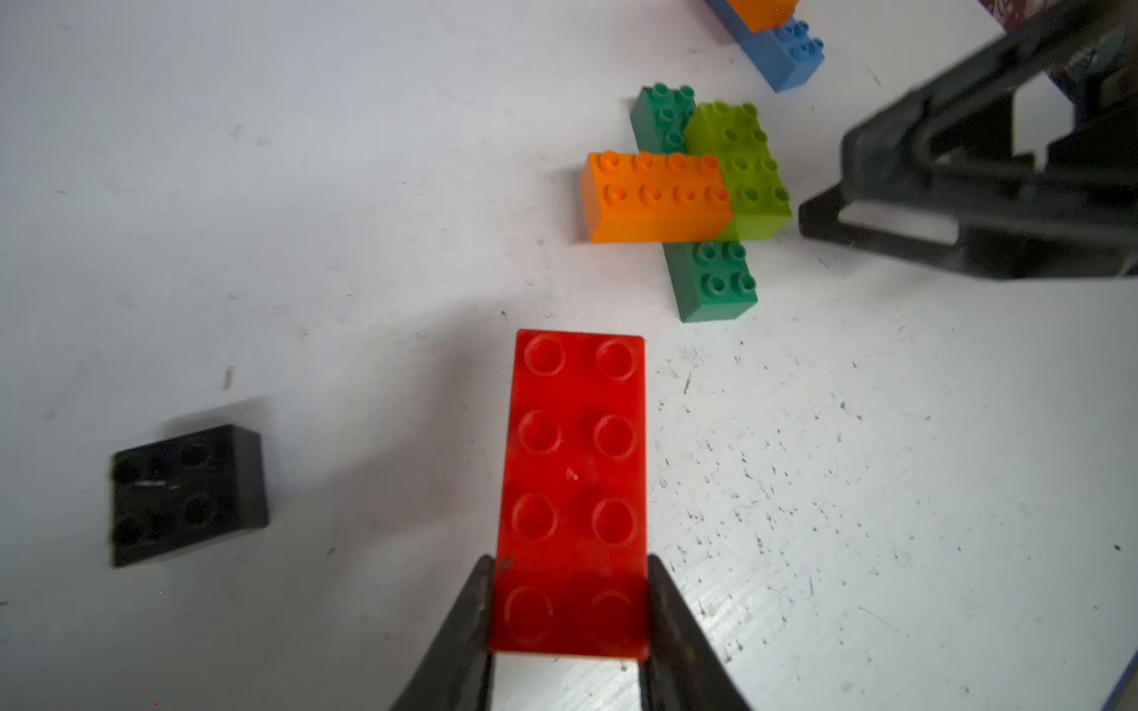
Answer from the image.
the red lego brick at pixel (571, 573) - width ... 0.030 m
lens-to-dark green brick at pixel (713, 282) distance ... 0.190 m
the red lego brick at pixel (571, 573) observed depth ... 0.081 m
